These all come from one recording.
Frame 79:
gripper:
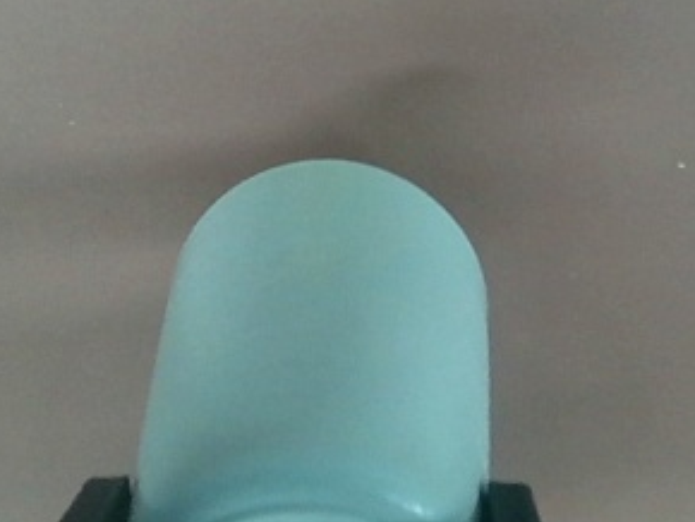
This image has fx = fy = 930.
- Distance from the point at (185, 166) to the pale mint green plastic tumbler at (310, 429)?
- 20.9 centimetres
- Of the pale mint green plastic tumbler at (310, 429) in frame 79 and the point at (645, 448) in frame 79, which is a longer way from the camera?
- the point at (645, 448) in frame 79
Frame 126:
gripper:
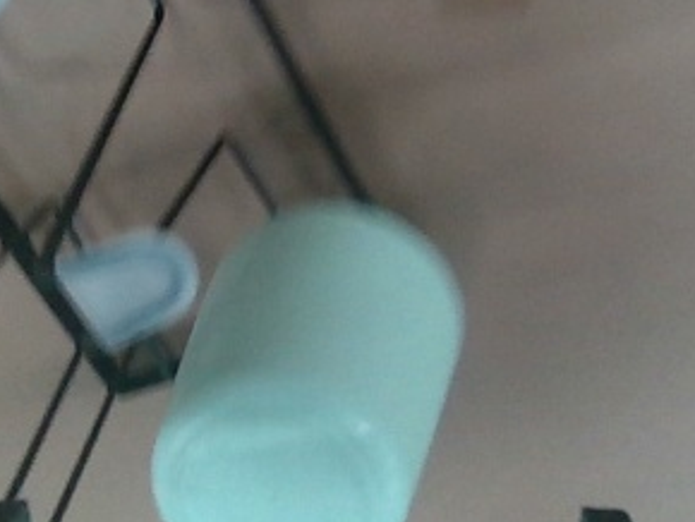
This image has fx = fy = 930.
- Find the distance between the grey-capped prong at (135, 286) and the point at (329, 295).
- 6.6 centimetres
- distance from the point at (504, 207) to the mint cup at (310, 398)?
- 14.7 centimetres
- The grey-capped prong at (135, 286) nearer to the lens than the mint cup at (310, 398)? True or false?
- true
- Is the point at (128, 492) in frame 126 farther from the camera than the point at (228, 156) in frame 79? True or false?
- true
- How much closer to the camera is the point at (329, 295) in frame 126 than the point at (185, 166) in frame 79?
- 9.8 centimetres
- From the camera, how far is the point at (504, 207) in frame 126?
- 33.5 centimetres
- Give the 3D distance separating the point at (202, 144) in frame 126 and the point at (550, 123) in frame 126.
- 12.2 centimetres
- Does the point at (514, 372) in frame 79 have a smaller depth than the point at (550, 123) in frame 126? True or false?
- false
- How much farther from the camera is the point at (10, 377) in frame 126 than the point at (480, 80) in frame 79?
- 8.0 centimetres
